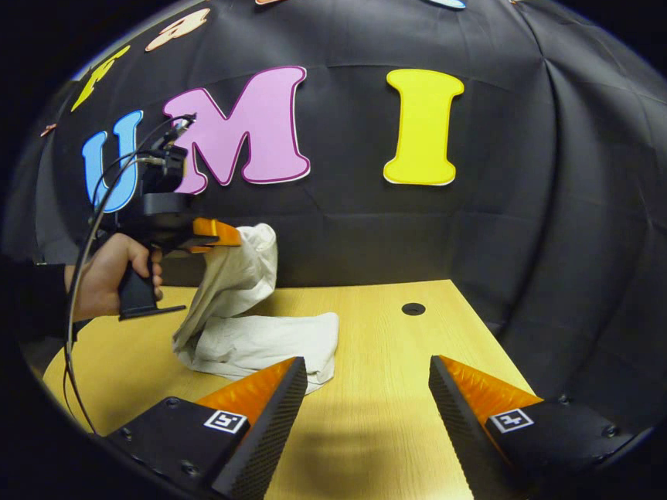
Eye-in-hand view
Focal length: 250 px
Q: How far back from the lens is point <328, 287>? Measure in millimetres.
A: Maybe 674 mm.
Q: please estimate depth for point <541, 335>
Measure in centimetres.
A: It's 48.4 cm away.
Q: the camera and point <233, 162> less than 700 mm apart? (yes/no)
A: Yes.
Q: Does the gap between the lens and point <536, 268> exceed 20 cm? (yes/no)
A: Yes.
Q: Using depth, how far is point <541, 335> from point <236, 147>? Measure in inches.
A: It comes to 38.7 in.
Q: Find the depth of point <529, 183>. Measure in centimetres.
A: Point <529, 183> sits about 44.2 cm away.
